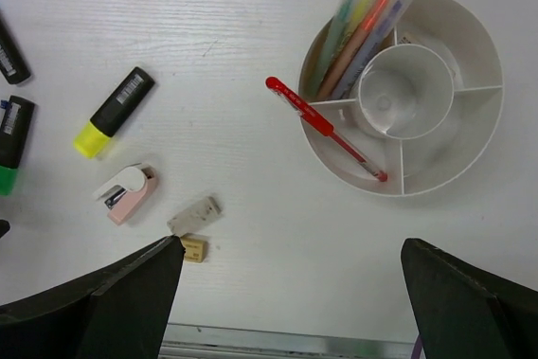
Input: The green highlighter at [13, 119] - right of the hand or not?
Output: no
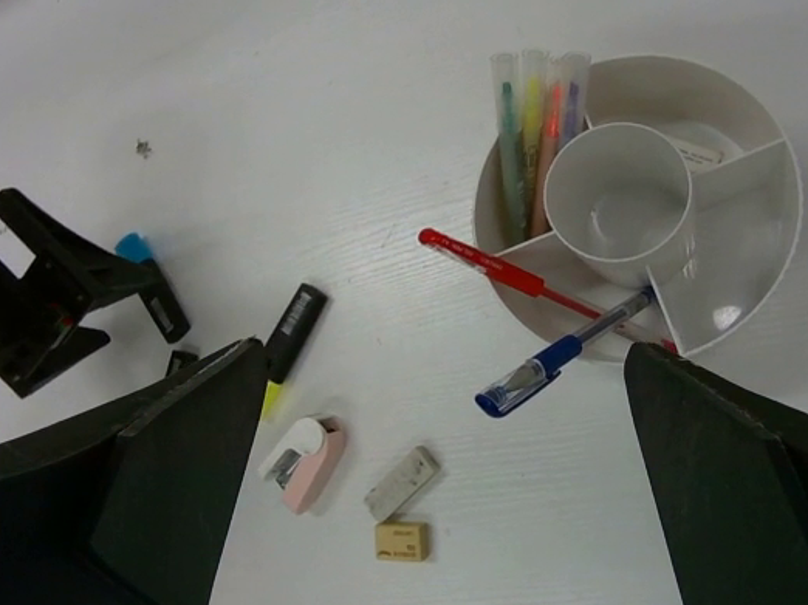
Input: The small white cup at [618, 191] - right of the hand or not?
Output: yes
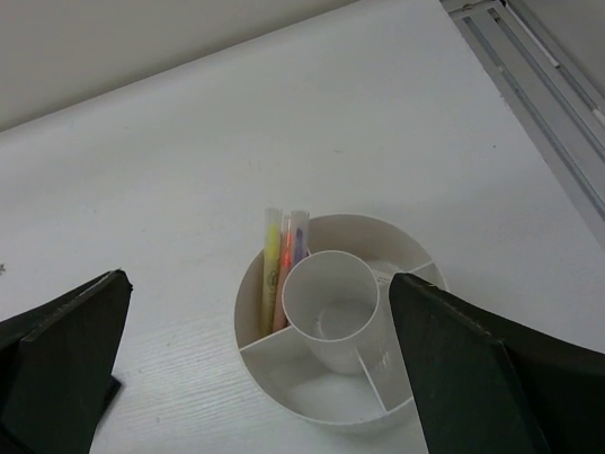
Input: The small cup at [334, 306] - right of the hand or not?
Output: yes
